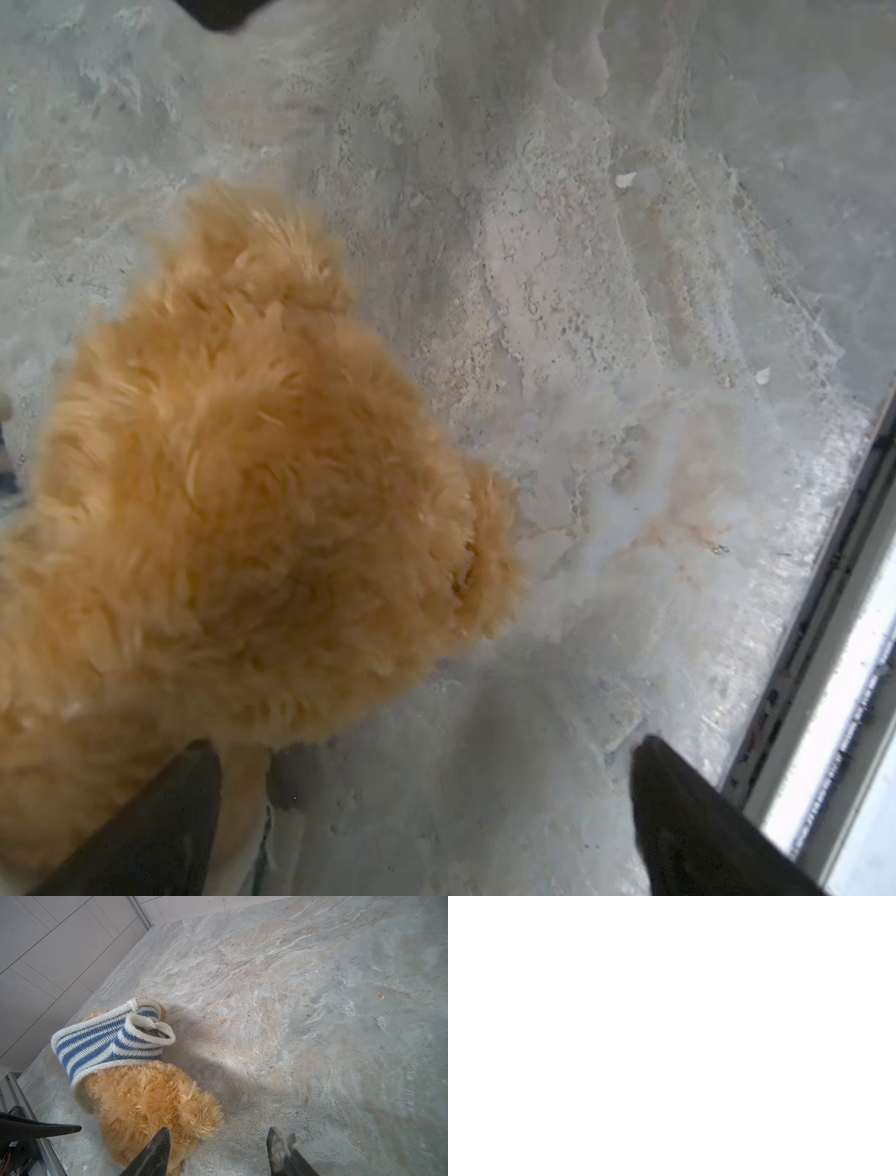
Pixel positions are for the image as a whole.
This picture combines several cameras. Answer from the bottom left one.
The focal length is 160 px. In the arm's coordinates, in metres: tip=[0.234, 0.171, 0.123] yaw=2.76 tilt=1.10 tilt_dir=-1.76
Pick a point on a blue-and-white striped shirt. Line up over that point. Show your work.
Blue-and-white striped shirt: pixel (109, 1041)
Going straight down, the gripper lands at: (249, 1148)
Gap right in the picture ~ -0.123 m
Gap up in the picture ~ 0.094 m
Picture right, in the arm's axes = (cos(yaw), sin(yaw)) = (cos(2.76), sin(2.76)) = (-0.928, 0.372)
Picture up, in the arm's axes = (-sin(yaw), cos(yaw)) = (-0.372, -0.928)
Move = gap right * picture right + gap up * picture up = -0.123 * (-0.928, 0.372) + 0.094 * (-0.372, -0.928) = (0.079, -0.133) m
New position = tip + move = (0.234, 0.171) + (0.079, -0.133) = (0.313, 0.038) m
Distance to move = sqrt(0.079**2 + (-0.133)**2) = 0.155 m
Lined up already (within 0.02 m)? 0.155 >= 0.02, so no
